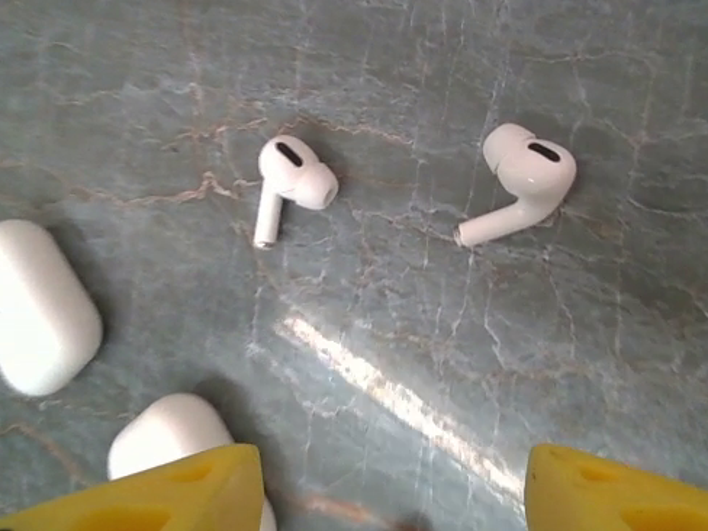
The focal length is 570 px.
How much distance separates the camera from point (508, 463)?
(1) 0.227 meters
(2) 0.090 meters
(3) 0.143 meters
3
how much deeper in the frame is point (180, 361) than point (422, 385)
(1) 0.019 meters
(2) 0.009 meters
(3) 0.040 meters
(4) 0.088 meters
3
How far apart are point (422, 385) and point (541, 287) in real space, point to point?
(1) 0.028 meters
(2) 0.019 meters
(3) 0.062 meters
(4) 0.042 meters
4
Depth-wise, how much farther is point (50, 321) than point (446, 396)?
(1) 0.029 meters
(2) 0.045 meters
2
